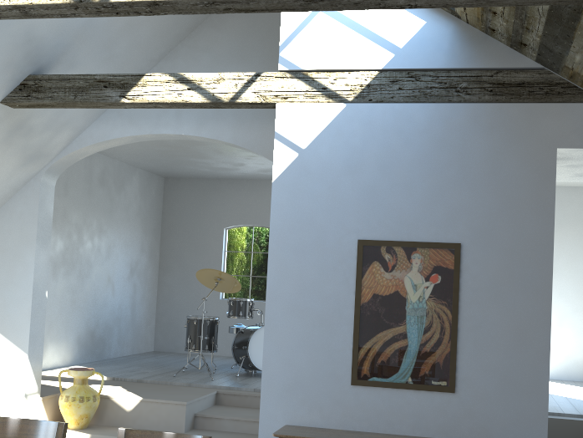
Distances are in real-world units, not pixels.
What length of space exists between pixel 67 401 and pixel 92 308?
3.16m

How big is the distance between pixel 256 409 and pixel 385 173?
13.1 feet

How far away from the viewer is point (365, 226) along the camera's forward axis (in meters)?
5.36

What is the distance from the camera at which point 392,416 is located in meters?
5.17

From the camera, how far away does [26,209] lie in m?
7.49

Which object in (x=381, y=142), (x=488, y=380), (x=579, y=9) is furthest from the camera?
(x=381, y=142)

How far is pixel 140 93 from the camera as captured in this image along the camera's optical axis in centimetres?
592

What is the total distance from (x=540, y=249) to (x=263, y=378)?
2188mm

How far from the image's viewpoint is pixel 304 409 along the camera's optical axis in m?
5.33

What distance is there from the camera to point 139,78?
592 cm

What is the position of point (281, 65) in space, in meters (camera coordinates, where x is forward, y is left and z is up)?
(5.63, 0.07, 1.15)

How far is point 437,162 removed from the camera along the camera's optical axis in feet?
17.3

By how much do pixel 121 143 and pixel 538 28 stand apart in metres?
4.40

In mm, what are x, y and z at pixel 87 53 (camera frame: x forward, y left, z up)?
(6437, 1729, 1404)

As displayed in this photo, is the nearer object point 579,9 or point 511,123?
point 579,9

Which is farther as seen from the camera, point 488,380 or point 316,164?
point 316,164

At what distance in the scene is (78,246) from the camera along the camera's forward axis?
33.2ft

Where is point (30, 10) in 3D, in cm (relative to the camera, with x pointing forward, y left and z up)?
(400, 137, 109)

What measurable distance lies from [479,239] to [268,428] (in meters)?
2.05

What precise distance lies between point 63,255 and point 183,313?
3103 millimetres

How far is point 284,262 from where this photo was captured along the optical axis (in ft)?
18.0

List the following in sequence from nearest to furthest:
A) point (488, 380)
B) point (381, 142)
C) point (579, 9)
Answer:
point (579, 9)
point (488, 380)
point (381, 142)
